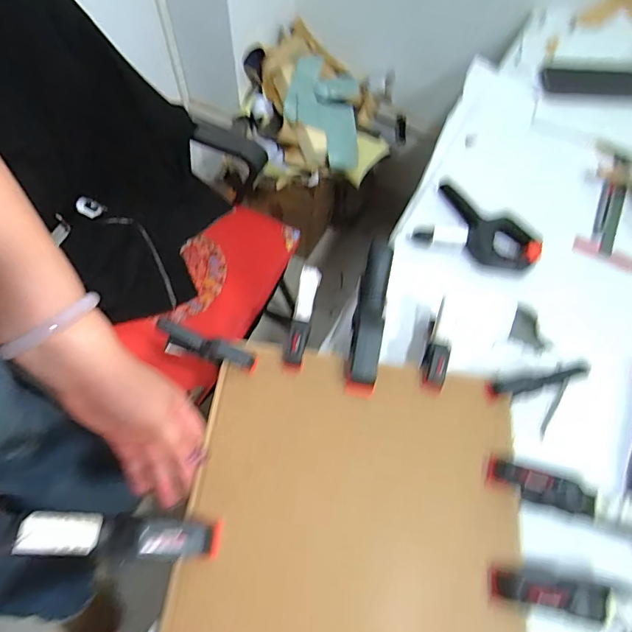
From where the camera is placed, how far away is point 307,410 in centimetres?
47.7

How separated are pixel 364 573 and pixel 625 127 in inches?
29.77

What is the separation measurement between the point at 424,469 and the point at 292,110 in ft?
3.176

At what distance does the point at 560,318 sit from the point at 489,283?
0.316 feet

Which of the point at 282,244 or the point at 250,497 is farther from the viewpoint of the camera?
the point at 282,244

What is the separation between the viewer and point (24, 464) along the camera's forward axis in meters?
0.713

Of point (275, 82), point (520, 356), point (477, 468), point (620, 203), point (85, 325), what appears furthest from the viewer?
point (275, 82)

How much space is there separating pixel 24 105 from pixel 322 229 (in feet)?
2.362

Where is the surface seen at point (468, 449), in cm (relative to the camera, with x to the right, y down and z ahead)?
(15.9, 14.0, 45.5)

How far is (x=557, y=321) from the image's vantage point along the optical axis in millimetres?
551

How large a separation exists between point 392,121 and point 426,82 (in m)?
0.337

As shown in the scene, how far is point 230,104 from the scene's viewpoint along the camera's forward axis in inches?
43.74

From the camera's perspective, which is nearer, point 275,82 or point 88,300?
point 88,300

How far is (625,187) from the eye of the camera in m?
0.614

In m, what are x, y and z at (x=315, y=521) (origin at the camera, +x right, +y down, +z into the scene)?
(0.000, 0.216, 0.456)

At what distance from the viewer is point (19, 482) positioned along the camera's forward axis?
72.6 cm

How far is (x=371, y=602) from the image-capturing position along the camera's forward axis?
42.0 cm

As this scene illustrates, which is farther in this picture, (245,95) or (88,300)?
(245,95)

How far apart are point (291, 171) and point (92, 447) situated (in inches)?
30.47

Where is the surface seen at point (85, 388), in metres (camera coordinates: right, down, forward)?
(-0.194, 0.061, 0.364)

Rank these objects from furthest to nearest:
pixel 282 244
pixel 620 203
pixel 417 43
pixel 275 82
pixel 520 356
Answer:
pixel 417 43
pixel 275 82
pixel 282 244
pixel 620 203
pixel 520 356

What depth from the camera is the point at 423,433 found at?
469mm

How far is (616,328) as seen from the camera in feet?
1.774
